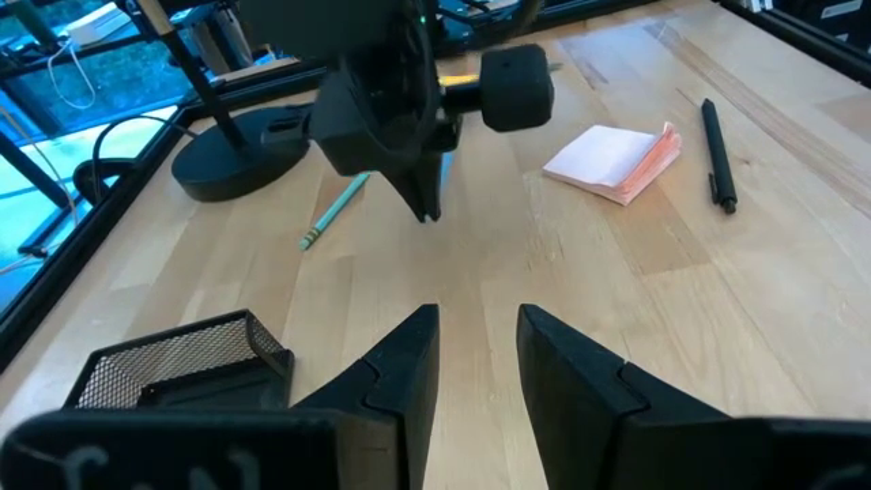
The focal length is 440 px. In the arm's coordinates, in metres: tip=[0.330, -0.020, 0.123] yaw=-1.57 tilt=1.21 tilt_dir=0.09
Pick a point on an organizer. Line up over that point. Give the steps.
Organizer: at (178, 361)
Spot straight below the gripper: below the picture
Gap right in the picture ~ -0.210 m
Gap up in the picture ~ 0.095 m
Picture right, in the arm's axes = (cos(yaw), sin(yaw)) = (cos(-1.57), sin(-1.57)) = (0.001, -1.000)
Picture up, in the arm's axes = (-sin(yaw), cos(yaw)) = (1.000, 0.001)
Move = gap right * picture right + gap up * picture up = -0.210 * (0.001, -1.000) + 0.095 * (1.000, 0.001) = (0.095, 0.210) m
Target = tip + move = (0.330, -0.020) + (0.095, 0.210) = (0.425, 0.190) m
Length of the move = sqrt(0.095**2 + 0.210**2) = 0.230 m
Lined up before the move (within 0.02 m)? 0.230 >= 0.02, so no
